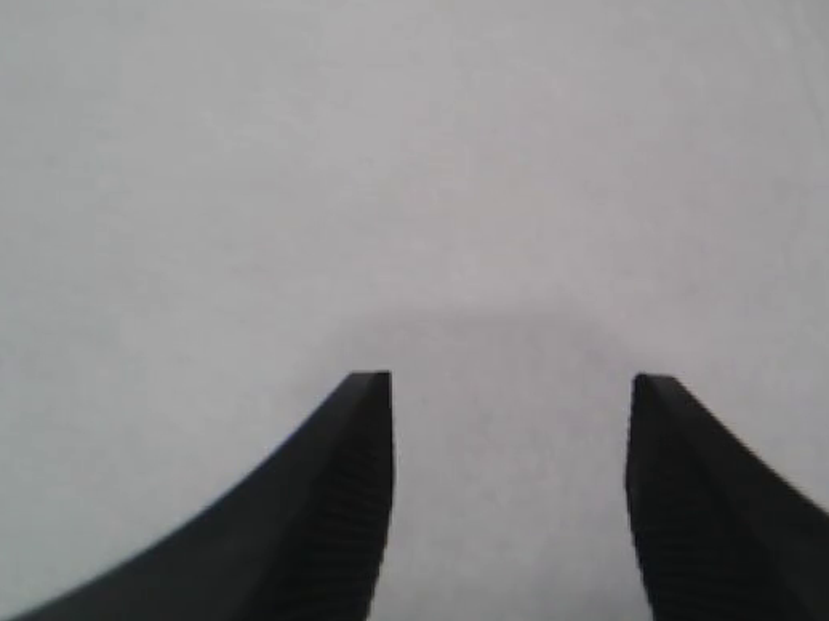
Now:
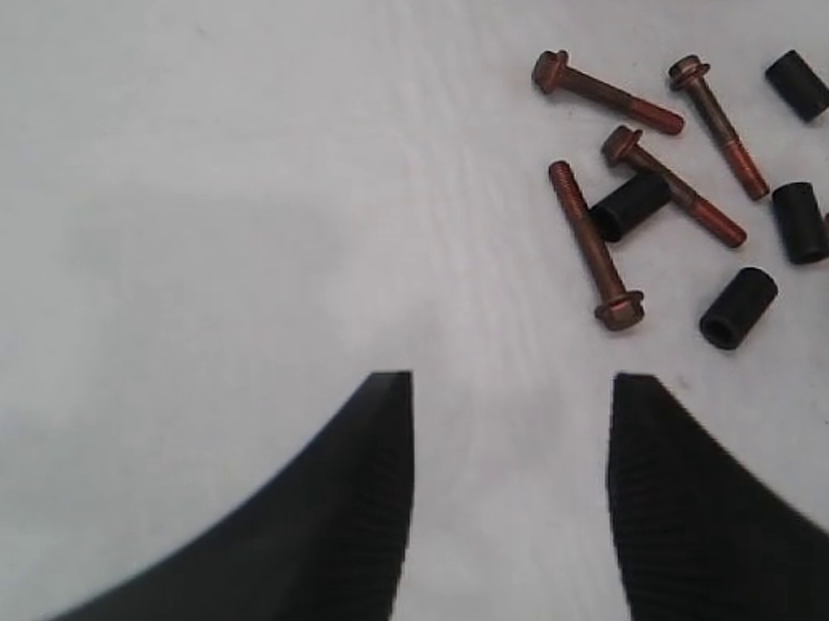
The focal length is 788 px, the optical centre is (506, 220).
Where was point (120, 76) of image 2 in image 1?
out of view
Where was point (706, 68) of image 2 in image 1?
out of view
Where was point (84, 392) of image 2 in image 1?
[405, 128]
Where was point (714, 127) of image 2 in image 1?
out of view
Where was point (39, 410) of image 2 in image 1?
[366, 138]
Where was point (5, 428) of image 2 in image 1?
[338, 149]
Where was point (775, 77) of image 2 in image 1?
out of view
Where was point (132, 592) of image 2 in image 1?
on the gripper
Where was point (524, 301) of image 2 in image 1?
out of view
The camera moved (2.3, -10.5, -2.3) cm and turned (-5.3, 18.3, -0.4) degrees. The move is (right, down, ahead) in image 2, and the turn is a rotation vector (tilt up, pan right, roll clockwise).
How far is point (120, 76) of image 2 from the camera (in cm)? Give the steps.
Same point in image 1: out of view, so can't triangulate
Depth by eye ~ 30.3 cm
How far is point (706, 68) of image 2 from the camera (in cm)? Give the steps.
Same point in image 1: out of view, so can't triangulate
Depth by eye ~ 38.2 cm
